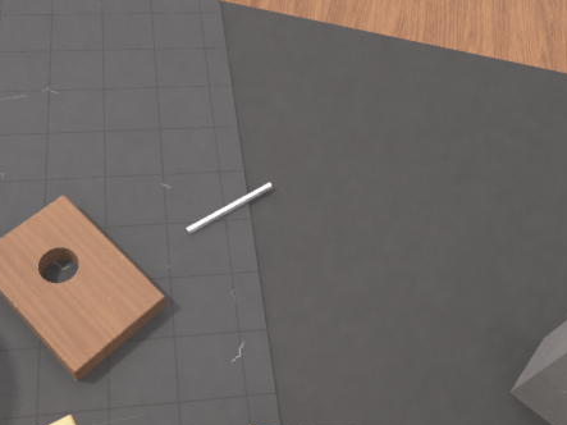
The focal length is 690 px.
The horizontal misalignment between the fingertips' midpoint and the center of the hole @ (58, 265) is 144 mm.
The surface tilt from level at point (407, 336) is 0 degrees.
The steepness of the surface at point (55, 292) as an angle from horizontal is 0 degrees.
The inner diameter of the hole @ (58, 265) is 18 mm.
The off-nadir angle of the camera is 32 degrees.
